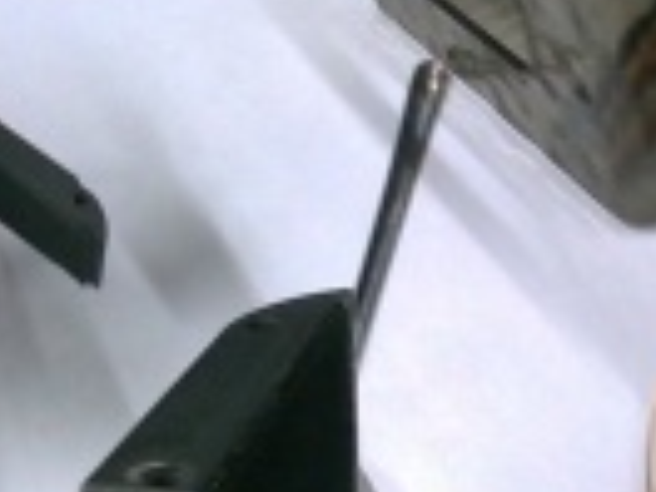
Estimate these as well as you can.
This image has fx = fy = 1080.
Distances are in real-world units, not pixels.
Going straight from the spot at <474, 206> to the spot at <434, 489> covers 3.4 inches.
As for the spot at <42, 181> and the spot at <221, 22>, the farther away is the spot at <221, 22>.
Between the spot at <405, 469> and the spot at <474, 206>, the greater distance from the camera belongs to the spot at <474, 206>.
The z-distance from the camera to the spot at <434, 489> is 9.3 inches.
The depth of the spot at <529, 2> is 9.6 inches.
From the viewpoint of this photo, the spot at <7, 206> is 10.6 inches away.
